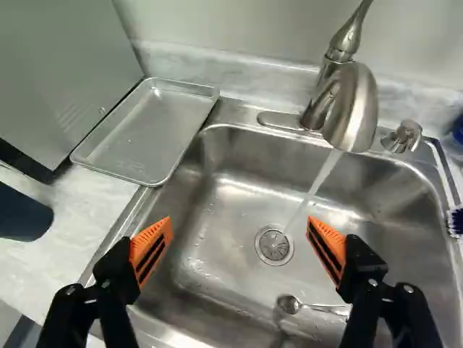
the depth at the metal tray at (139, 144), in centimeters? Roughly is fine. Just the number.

41

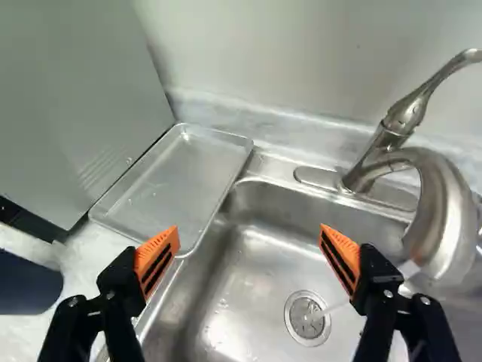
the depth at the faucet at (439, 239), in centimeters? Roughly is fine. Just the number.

14

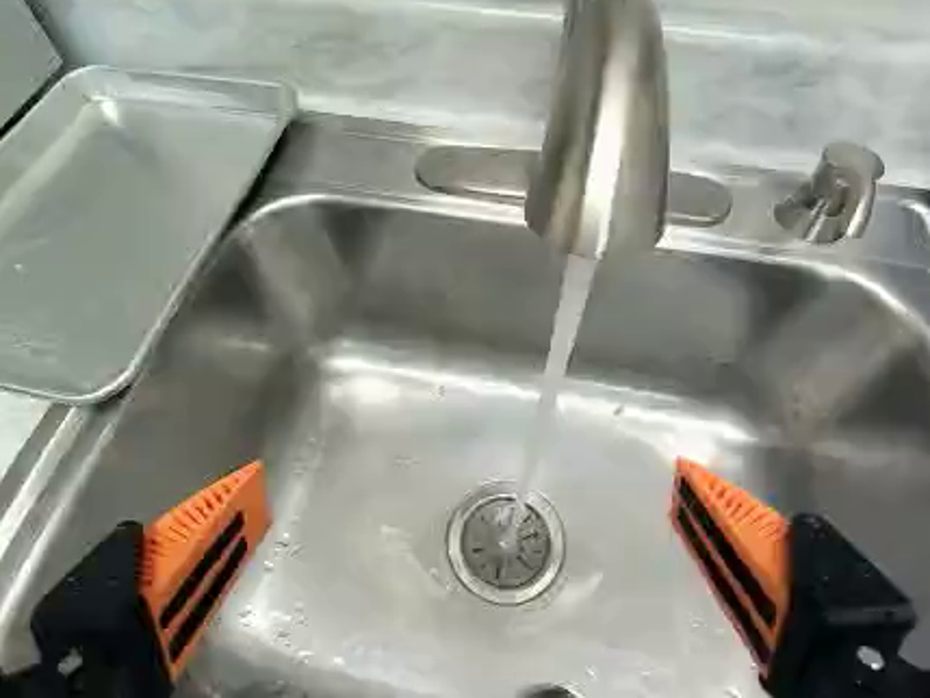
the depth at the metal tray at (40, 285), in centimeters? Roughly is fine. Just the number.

39

